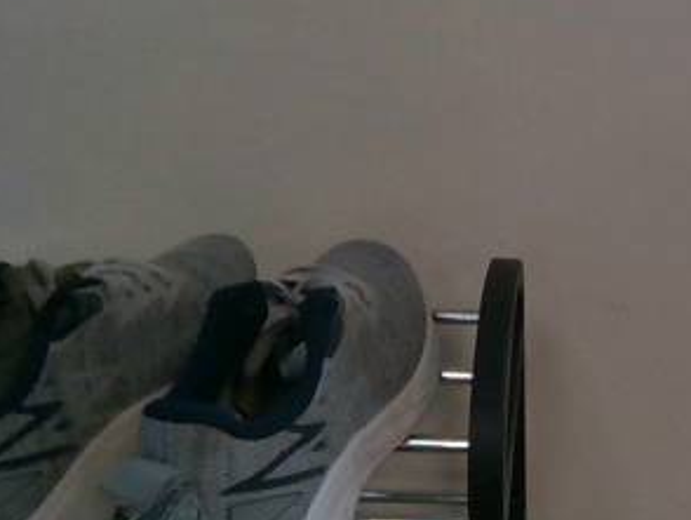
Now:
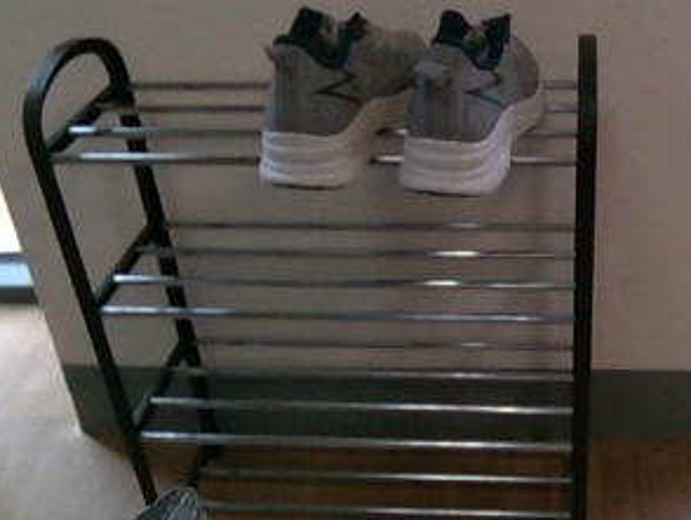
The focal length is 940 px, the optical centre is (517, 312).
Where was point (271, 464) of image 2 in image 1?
hidden
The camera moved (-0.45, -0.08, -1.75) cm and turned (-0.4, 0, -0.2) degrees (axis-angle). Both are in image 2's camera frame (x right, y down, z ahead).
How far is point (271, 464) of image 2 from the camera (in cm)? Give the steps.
Same point in image 1: hidden, so can't triangulate
Depth by eye ≈ 116.6 cm
